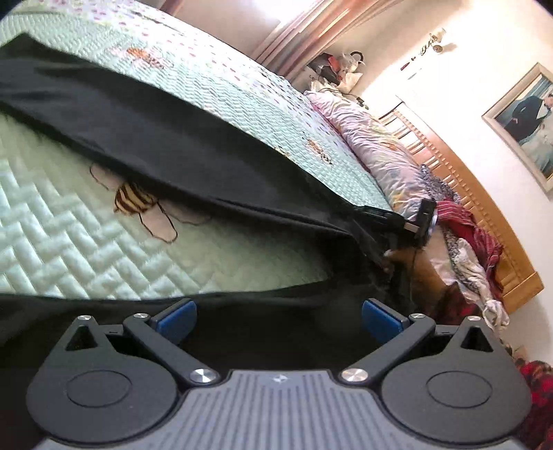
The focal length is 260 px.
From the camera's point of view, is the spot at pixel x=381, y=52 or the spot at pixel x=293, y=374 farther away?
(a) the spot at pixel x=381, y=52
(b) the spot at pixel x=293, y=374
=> a
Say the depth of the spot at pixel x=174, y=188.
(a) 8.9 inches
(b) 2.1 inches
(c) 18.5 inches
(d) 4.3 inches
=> a
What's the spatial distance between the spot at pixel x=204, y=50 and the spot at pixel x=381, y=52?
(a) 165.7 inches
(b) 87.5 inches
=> b
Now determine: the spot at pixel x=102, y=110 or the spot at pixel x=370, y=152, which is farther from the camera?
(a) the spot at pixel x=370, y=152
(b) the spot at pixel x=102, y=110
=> a
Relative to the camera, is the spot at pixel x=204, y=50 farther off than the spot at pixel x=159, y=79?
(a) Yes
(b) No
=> a
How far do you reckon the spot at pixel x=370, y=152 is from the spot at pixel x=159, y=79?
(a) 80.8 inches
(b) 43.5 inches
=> b
